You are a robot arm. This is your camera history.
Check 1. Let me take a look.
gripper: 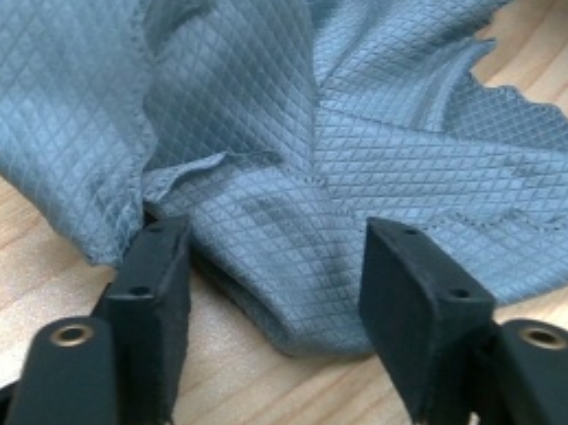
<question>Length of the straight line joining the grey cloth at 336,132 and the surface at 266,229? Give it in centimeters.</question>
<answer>3.4</answer>
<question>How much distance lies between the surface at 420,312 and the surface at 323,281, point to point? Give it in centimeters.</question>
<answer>2.8</answer>
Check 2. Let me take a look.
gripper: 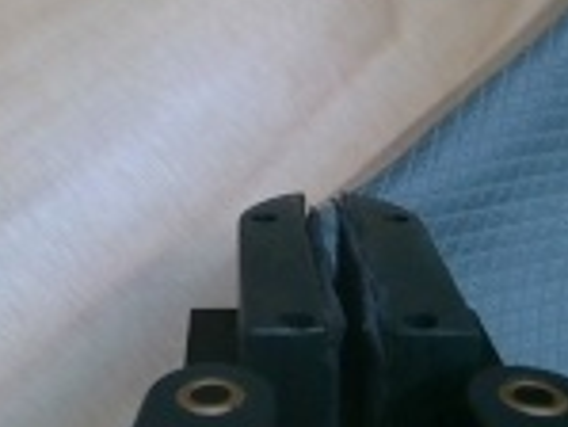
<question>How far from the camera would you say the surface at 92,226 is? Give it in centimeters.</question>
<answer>12.1</answer>
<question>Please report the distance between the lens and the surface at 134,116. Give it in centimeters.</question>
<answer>13.0</answer>
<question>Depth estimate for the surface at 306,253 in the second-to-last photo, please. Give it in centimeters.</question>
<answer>9.7</answer>
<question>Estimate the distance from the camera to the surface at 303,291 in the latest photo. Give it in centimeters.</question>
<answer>8.1</answer>
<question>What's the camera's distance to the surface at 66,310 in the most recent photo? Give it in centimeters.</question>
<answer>11.6</answer>
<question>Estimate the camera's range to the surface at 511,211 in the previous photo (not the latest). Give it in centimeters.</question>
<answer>12.2</answer>
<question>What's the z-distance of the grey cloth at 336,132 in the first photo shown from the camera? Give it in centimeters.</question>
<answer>11.7</answer>
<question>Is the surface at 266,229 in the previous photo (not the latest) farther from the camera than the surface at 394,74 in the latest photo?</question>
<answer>No</answer>
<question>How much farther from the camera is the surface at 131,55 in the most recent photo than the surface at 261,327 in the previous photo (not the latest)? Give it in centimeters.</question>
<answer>3.0</answer>
